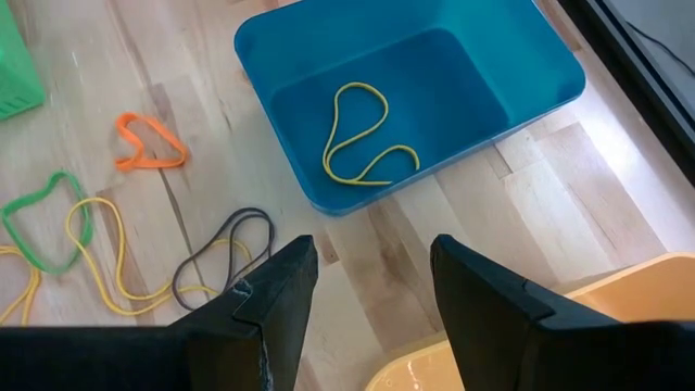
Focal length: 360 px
Query: Determine the axial distance between the fingertips and the green basket at (23, 96).
Result: About 14.5 cm
Query: side-to-side offset of the blue basket at (469, 63) from fingertips
Result: Right 8.9 cm
Query: how far ahead of the gripper tips is the blue basket at (469, 63) along its axis
Result: About 20.6 cm
Query: Is the green basket at (23, 96) leftward or rightward of the gripper?
Result: Left
Query: Point the gripper at the green basket at (23, 96): going by the camera picture, up or down?
Result: Up
